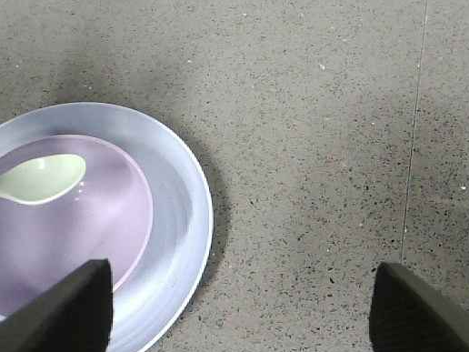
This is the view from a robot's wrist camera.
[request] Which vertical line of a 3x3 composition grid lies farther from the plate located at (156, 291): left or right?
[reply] Right.
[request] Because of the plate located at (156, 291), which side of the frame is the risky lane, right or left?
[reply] Left.
